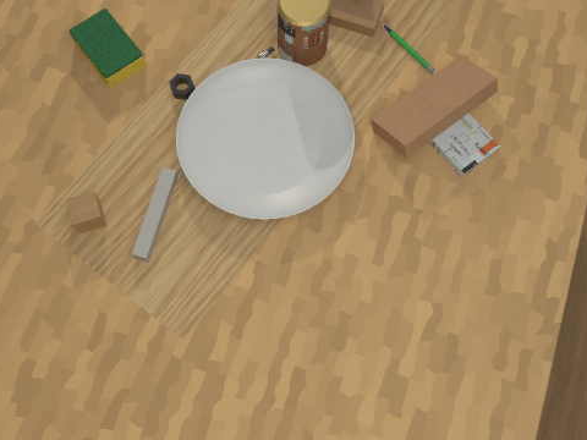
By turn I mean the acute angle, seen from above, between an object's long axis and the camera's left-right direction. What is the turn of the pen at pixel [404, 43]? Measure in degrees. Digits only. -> 49
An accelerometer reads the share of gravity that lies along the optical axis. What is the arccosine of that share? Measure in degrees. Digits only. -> 20
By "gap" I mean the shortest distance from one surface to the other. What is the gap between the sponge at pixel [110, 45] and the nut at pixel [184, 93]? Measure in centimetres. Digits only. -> 5
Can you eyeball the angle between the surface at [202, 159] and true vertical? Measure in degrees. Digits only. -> 67
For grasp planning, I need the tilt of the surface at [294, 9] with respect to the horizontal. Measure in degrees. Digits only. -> 0
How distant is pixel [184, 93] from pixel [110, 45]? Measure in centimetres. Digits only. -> 13
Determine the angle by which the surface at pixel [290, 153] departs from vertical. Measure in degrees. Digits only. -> 90
